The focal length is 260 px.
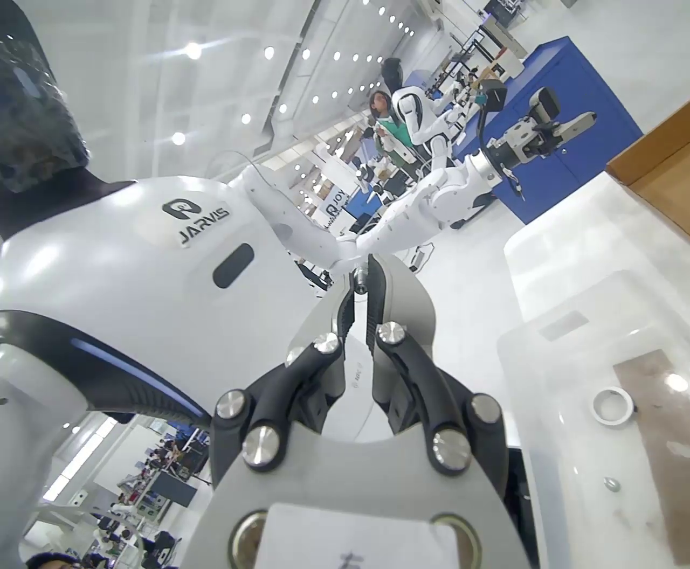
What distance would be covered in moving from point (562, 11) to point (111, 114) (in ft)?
22.002

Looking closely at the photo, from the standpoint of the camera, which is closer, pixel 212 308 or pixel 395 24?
pixel 212 308

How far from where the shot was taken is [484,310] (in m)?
1.993

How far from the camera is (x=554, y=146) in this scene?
0.387m

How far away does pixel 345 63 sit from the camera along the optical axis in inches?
228.19

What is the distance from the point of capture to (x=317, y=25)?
4.498 metres

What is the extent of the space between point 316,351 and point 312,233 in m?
0.524

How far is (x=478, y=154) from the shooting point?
18.04 inches

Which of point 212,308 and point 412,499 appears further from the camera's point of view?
point 212,308

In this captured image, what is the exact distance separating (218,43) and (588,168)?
4.471 metres

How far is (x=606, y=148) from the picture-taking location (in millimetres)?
1191

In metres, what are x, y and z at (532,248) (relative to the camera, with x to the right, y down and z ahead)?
(0.413, -0.059, 0.587)

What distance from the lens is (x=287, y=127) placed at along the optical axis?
19.256ft

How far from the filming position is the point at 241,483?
53 mm

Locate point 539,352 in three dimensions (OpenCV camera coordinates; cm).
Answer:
(28.6, 11.9, 38.7)

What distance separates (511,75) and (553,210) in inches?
51.77

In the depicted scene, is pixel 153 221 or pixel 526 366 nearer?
pixel 153 221
